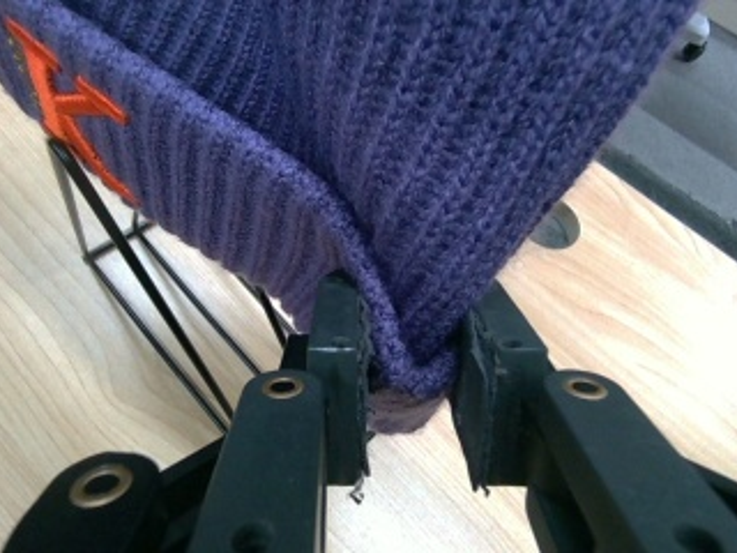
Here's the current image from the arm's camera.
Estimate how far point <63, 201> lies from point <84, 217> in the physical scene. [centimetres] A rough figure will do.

2 cm.

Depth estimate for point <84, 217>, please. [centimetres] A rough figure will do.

31 cm.

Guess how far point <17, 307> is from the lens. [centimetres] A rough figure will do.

28 cm.

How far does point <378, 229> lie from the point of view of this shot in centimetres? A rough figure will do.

8 cm.

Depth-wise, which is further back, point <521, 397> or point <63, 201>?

Point <63, 201>.

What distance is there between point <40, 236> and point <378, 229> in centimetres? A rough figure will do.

30 cm.

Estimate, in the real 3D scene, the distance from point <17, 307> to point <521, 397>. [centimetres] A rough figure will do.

30 cm.

